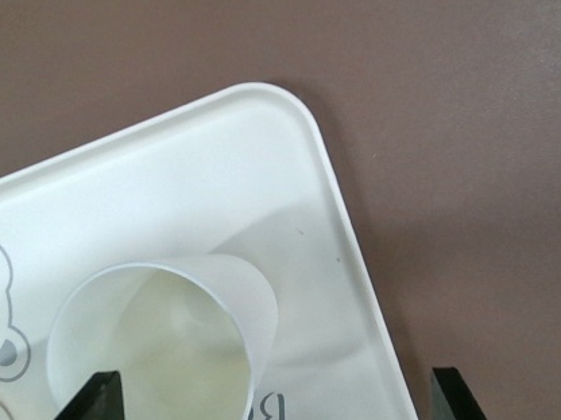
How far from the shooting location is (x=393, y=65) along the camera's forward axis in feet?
0.791

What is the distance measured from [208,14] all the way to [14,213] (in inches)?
5.82

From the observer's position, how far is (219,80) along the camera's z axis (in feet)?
0.852

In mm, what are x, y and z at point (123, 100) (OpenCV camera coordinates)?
(-81, -57, 271)

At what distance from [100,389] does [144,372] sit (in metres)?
0.089

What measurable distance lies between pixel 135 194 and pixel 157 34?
0.270ft

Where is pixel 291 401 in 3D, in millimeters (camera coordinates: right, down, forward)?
(6, 94, 261)

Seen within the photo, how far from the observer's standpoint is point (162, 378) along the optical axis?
23.1cm

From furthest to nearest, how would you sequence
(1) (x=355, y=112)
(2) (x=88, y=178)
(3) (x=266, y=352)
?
1. (2) (x=88, y=178)
2. (1) (x=355, y=112)
3. (3) (x=266, y=352)

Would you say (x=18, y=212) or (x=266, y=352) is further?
(x=18, y=212)

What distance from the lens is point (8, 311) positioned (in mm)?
291

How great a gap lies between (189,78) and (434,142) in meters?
0.125

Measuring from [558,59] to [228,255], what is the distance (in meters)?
0.180

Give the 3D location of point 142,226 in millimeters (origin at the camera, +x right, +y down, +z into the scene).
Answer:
(-70, 8, 270)

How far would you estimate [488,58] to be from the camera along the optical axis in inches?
9.11

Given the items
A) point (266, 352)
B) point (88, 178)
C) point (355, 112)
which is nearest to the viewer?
point (266, 352)

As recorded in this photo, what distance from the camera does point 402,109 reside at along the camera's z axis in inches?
9.51

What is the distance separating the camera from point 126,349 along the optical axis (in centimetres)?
22.3

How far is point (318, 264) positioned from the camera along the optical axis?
252 millimetres

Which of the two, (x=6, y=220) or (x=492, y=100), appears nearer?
(x=492, y=100)

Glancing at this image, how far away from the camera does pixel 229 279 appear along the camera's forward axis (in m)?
0.214

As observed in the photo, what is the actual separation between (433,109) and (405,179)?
0.035 metres

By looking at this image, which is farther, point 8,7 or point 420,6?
point 8,7
